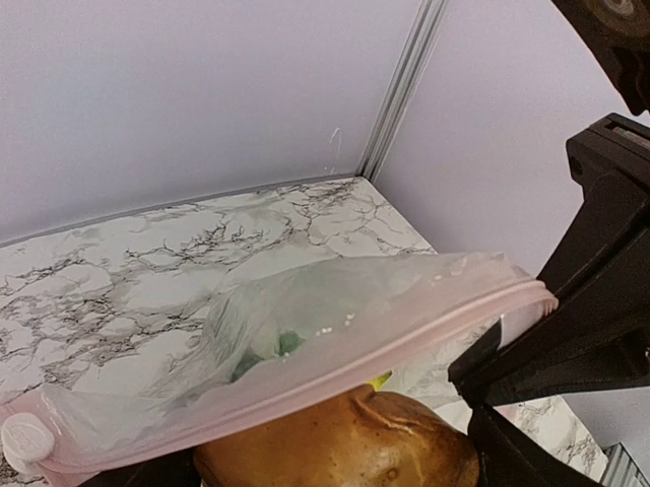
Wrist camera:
the brown potato seen at x=346, y=446 observed depth - 69 mm
range to the surface at x=450, y=222 - 594 mm
measured distance the brown potato seen at x=346, y=446 to the surface at x=394, y=417 - 14 mm
true distance the surface at x=136, y=458 to the surface at x=394, y=239 - 536 mm
distance camera to the surface at x=136, y=458 - 61 mm
